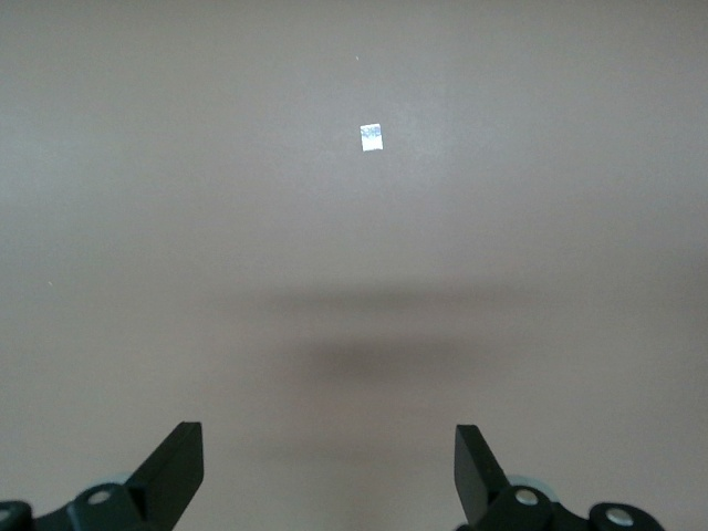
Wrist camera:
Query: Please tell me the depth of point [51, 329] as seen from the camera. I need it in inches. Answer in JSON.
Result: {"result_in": 23.4}
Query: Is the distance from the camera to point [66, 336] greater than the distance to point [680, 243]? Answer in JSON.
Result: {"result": true}
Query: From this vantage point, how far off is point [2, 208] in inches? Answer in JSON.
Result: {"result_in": 22.3}
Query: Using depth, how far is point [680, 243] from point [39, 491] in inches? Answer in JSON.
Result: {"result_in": 37.4}
